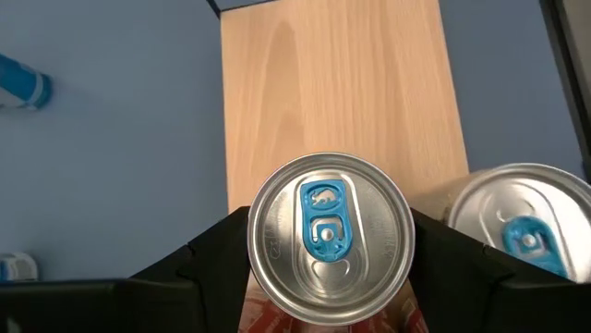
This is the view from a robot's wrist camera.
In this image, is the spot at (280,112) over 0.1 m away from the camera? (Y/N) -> Y
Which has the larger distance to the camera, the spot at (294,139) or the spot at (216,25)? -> That would be the spot at (216,25).
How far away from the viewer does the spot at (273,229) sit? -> That's 0.093 m.
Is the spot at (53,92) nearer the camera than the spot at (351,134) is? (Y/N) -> N
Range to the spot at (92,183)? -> It's 0.341 m away.
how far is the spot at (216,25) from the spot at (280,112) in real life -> About 0.162 m.
